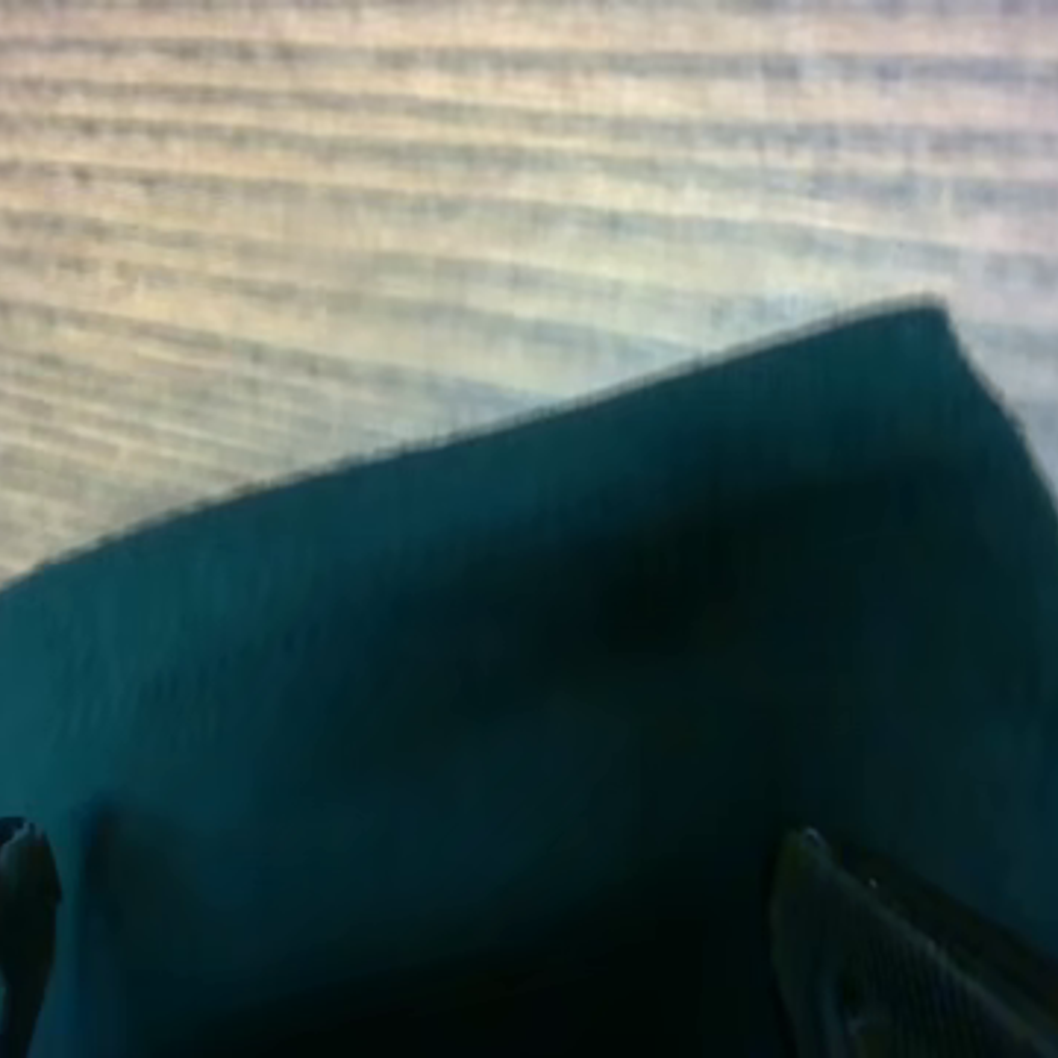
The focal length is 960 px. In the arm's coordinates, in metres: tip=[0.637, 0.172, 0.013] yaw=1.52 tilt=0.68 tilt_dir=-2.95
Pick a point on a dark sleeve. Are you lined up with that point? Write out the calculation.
Dark sleeve: at (512, 648)
Spot straight below the gripper: (432, 860)
Error right in the image ≈ 0.010 m
Error up in the image ≈ 0.024 m
Image right, in the arm's axes = (cos(yaw), sin(yaw)) = (cos(1.52), sin(1.52)) = (0.051, 0.999)
Image up, in the arm's axes = (-sin(yaw), cos(yaw)) = (-0.999, 0.051)
Move = error right * image right + error up * image up = 0.010 * (0.051, 0.999) + 0.024 * (-0.999, 0.051) = (-0.023, 0.011) m
Goal = tip + move = (0.637, 0.172) + (-0.023, 0.011) = (0.614, 0.183) m
Length of the move = sqrt((-0.023)^2 + 0.011^2) = 0.025 m
Lined up (within 0.02 m)? 0.025 >= 0.02, so no
